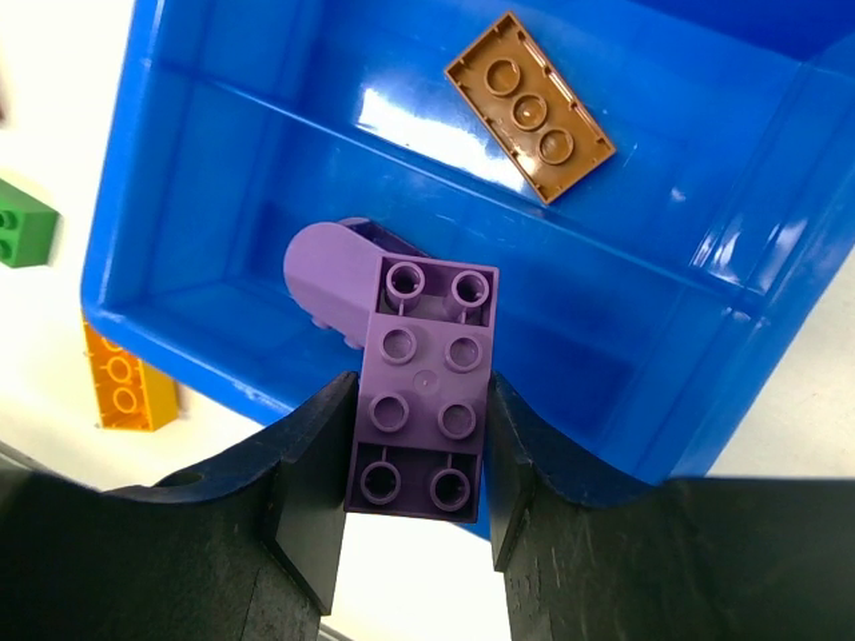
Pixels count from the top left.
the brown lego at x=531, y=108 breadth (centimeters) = 3.1
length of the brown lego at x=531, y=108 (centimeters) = 6.3
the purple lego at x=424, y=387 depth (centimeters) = 12.6
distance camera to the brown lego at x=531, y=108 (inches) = 7.7
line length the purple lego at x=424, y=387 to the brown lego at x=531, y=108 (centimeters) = 12.3
